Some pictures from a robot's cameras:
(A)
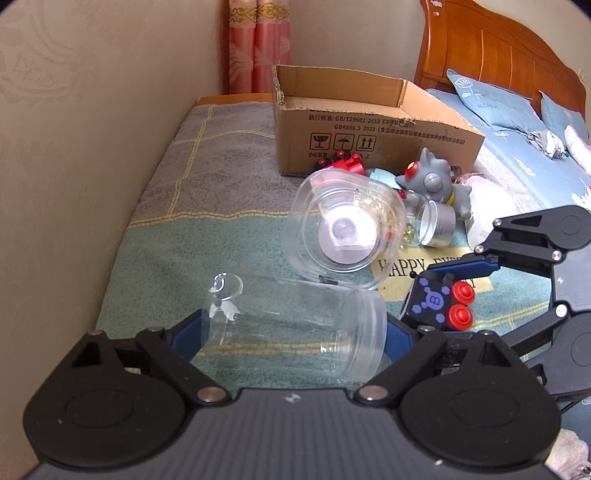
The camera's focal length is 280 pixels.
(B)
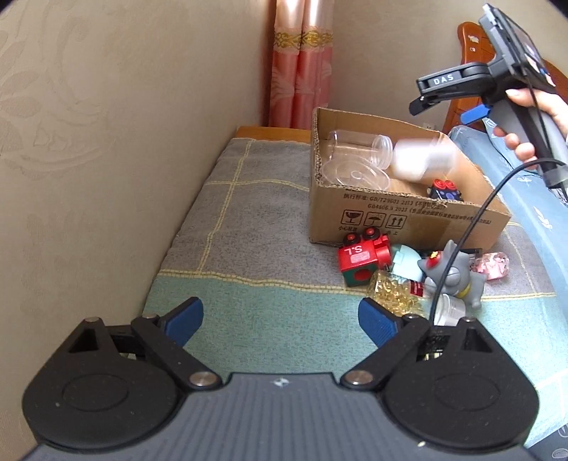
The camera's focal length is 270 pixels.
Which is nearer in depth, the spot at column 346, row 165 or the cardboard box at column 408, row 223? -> The cardboard box at column 408, row 223 is nearer.
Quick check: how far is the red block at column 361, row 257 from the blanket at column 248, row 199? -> Approximately 163 mm.
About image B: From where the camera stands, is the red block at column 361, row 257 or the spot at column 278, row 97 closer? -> That's the red block at column 361, row 257.
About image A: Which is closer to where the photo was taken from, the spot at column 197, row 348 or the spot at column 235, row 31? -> It looks like the spot at column 197, row 348 is nearer.
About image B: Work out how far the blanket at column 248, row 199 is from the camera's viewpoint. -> About 328 mm.
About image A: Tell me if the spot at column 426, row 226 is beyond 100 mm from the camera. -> yes
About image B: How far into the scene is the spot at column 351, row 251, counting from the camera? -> It's about 244 mm away.
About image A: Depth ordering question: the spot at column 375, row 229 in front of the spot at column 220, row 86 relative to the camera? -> yes
